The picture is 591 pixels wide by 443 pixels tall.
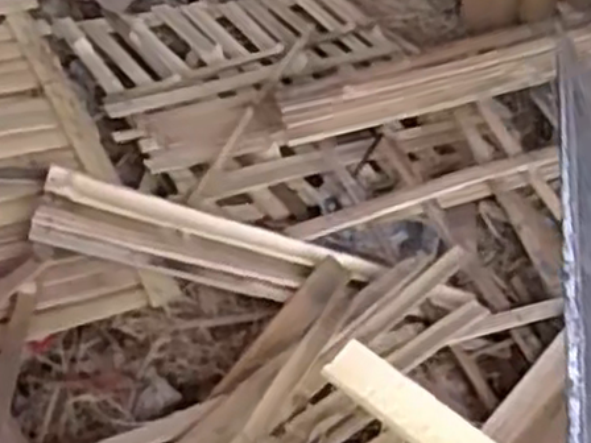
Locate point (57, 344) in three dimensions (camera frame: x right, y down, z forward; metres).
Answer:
(-0.244, 0.125, 1.004)

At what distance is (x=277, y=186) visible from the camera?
1.203m

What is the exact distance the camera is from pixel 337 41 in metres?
1.520

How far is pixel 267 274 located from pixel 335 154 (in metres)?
0.271

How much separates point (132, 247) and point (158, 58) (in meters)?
0.508

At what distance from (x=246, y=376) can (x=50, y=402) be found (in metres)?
0.192

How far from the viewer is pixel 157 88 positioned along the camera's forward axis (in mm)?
1340

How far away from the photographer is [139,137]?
4.044 ft

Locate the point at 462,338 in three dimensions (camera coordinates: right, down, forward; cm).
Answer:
(17.2, 11.9, 104.3)

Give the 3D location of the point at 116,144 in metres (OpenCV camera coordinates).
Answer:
(-0.230, -0.099, 1.240)

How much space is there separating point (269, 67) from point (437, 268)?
48.1 cm

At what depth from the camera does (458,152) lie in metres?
1.334

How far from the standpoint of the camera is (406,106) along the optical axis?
1272 mm

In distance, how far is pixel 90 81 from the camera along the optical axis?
133.7cm

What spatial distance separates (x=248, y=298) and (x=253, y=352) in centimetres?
13.2

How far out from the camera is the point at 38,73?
120.1cm

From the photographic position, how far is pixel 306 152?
126.1 cm
